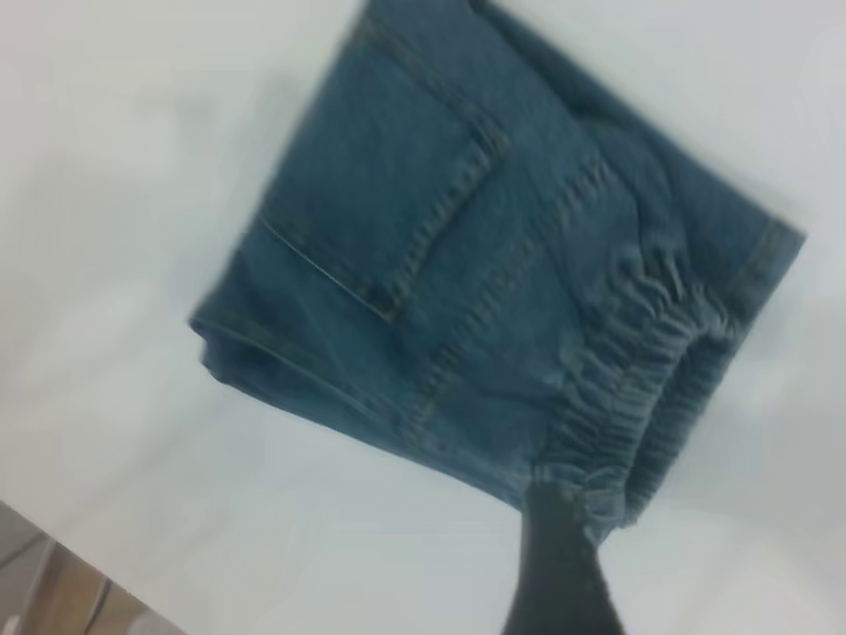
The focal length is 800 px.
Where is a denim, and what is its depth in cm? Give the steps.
Position in the image: (485, 278)
Opposite edges: (284, 154), (712, 390)
Span in pixels = sqrt((712 - 284)**2 + (390 - 154)**2) = 489 px
True span ~ 27.1 cm
Depth = focal length * true span / span in pixels = 800 * 27.1 / 489 = 44.3 cm
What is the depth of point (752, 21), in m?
0.404
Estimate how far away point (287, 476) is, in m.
0.477
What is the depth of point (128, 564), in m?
0.506
